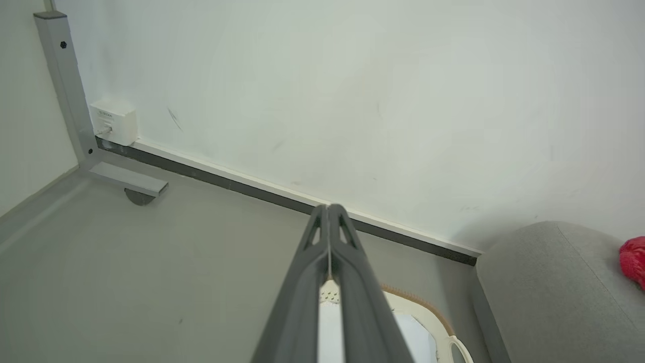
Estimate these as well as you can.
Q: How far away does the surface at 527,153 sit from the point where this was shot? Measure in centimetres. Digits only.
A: 58.6
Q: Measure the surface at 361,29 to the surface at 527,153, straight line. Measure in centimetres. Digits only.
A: 49.4
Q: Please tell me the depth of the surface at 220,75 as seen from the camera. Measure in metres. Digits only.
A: 0.553
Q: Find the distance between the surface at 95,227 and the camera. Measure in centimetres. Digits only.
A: 53.2
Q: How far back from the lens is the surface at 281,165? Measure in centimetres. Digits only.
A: 68.5
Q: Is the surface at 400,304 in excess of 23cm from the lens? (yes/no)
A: Yes
